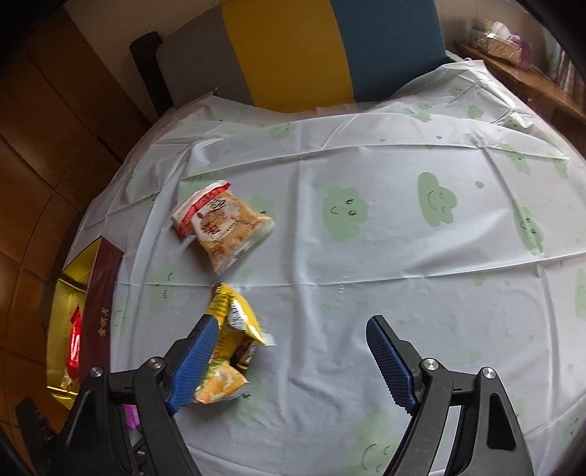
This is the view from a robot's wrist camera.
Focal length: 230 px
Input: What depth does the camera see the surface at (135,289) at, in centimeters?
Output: 24.9cm.
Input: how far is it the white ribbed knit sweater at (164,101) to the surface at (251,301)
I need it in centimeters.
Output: White ribbed knit sweater not visible.
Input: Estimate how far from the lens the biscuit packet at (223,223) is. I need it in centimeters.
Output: 21.7cm.
